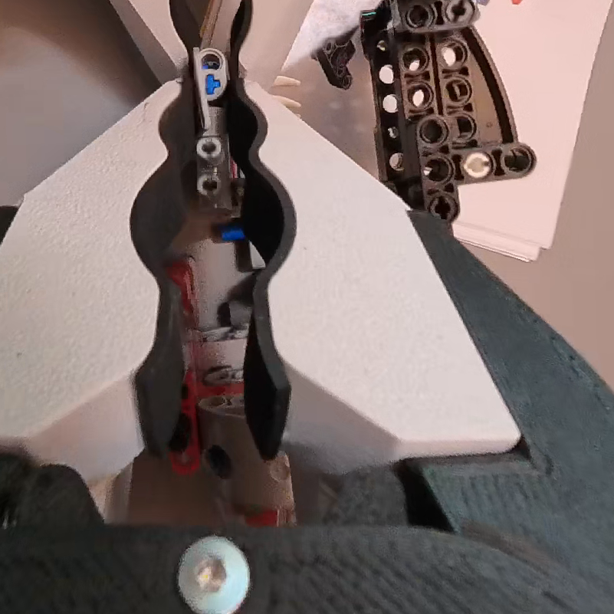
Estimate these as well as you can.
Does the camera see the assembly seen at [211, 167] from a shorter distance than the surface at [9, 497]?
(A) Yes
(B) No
B

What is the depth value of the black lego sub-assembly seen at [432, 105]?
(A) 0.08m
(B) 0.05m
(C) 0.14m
C

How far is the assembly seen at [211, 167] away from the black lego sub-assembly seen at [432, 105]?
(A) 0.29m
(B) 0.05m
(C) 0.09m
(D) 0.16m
B

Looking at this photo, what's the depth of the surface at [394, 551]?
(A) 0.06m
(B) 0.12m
A

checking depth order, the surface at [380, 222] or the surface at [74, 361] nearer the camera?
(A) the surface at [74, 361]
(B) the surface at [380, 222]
A

